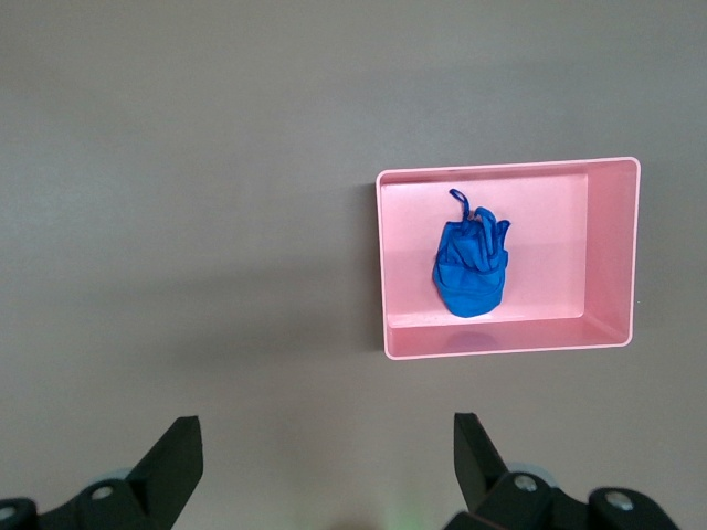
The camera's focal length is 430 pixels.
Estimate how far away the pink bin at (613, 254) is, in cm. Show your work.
Real size ≈ 33.2 cm
Edge pixels: (380, 265), (635, 252)
Size in pixels = √((635 − 380)² + (265 − 252)²) = 255 px
Depth = focal length × real size / size in pixels = 430 × 33.2 / 255 = 56.0 cm
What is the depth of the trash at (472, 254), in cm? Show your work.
Real size ≈ 16.2 cm
Edge pixels: (460, 315), (483, 208)
Size in pixels = √((483 − 460)² + (315 − 208)²) = 109 px
Depth = focal length × real size / size in pixels = 430 × 16.2 / 109 = 63.9 cm
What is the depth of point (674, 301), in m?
0.643
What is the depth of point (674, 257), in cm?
63.1
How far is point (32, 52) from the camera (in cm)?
58.6
